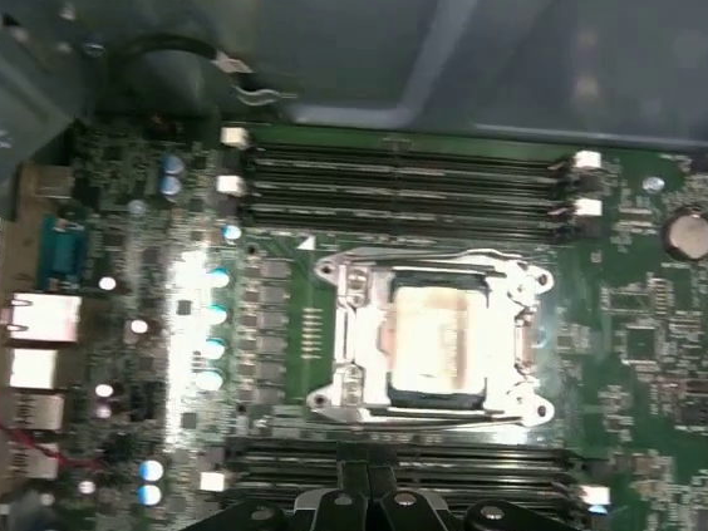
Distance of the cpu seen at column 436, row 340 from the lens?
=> ~8.2 in
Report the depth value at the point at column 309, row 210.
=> ~8.6 in
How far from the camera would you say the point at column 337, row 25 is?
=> ~6.3 in
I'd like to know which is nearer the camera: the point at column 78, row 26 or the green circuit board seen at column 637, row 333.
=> the point at column 78, row 26
